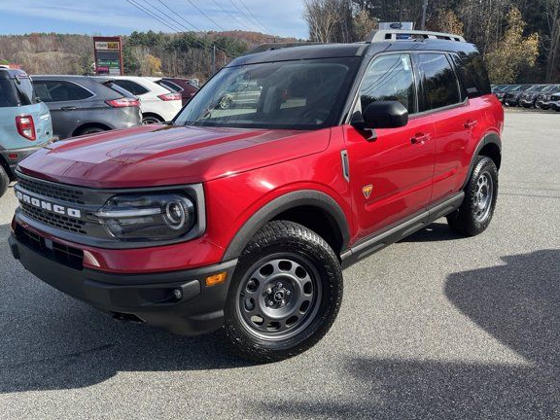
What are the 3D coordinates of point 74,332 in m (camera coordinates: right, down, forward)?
(-1.40, 0.83, 3.28)

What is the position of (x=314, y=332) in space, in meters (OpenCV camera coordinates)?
(0.21, 0.75, 2.96)

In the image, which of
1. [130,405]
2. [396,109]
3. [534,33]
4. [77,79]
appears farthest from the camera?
[534,33]

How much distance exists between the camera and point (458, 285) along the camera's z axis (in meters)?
3.98

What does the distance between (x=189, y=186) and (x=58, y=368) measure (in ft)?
4.79

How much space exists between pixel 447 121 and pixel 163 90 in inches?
364

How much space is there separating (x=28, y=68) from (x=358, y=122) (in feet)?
257

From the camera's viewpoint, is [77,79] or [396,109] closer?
[396,109]

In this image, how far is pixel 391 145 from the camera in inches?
135

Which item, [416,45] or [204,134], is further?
[416,45]

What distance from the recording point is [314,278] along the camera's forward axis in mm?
2981

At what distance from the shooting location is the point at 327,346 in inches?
122

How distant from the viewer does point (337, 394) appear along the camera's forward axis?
2600mm

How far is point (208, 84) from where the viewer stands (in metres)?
4.29

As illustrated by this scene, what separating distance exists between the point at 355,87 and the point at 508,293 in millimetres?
2025

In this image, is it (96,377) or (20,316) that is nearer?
(96,377)

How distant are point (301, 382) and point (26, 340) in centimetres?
185

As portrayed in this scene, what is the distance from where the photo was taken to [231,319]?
8.67 feet

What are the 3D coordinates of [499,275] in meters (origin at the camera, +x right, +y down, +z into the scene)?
(1.88, 0.56, 4.16)

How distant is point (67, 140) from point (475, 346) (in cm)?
309

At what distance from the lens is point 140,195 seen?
92.7 inches

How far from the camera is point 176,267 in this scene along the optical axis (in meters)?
2.35

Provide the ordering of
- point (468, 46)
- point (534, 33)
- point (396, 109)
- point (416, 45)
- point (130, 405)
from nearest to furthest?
point (130, 405)
point (396, 109)
point (416, 45)
point (468, 46)
point (534, 33)
